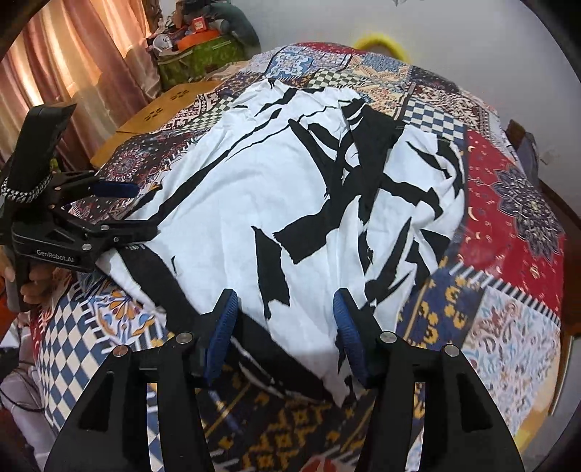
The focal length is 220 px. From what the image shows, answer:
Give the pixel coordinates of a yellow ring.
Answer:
[381, 41]

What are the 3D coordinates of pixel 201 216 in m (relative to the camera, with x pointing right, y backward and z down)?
(-0.065, -0.167, -0.019)

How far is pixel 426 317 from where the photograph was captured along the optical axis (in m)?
0.132

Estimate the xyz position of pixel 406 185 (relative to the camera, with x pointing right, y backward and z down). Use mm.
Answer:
(96, -156, -44)

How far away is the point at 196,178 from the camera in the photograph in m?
0.194

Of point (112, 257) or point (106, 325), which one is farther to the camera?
point (112, 257)

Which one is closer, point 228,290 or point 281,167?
point 228,290

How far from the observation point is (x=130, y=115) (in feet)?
3.872

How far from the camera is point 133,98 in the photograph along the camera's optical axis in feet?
3.712

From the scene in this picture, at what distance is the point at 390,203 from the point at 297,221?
7.1 centimetres

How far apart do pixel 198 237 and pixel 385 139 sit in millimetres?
177

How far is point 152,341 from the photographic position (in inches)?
4.39

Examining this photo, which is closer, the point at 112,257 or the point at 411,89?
the point at 112,257

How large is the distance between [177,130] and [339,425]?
1.672 ft

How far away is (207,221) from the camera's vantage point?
0.163 metres

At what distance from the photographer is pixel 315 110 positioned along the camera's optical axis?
7.78 inches

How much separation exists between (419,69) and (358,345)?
0.690 m

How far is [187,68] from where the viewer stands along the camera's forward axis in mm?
1101
